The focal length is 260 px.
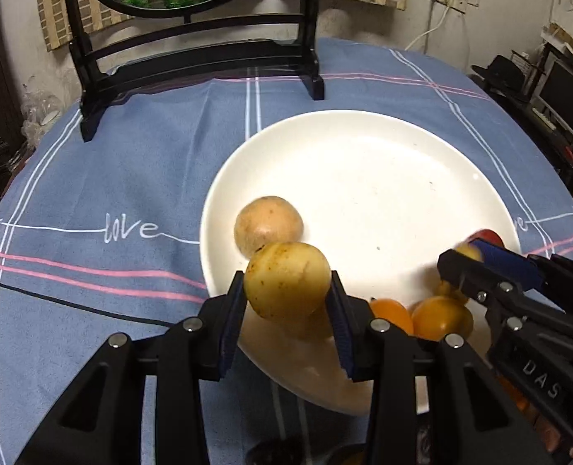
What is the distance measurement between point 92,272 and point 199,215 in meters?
0.105

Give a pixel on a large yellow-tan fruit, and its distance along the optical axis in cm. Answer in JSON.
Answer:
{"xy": [286, 282], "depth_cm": 9.8}

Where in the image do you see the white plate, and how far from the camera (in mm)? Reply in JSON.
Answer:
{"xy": [367, 180], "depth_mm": 213}

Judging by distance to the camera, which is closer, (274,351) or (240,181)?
(274,351)

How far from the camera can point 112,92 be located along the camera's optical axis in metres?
0.280

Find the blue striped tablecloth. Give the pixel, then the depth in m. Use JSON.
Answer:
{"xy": [98, 180], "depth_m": 0.210}

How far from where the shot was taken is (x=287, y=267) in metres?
0.099

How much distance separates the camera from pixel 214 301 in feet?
0.321

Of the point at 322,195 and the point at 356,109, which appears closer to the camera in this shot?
the point at 322,195

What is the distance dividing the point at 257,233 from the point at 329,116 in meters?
0.144

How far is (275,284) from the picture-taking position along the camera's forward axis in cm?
9.8

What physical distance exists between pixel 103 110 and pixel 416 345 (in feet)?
1.503

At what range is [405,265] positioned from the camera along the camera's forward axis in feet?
0.569

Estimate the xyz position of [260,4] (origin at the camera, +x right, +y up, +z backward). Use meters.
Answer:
(-0.092, 0.809, -0.636)

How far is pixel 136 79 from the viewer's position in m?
0.279

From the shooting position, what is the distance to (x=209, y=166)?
224 mm

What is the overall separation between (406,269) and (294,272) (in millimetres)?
113

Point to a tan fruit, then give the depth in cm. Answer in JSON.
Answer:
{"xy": [267, 224], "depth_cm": 15.2}

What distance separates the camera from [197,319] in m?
0.082

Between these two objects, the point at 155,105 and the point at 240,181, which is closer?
the point at 240,181

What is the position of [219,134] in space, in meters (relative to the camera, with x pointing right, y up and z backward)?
(-0.071, 0.103, -0.251)
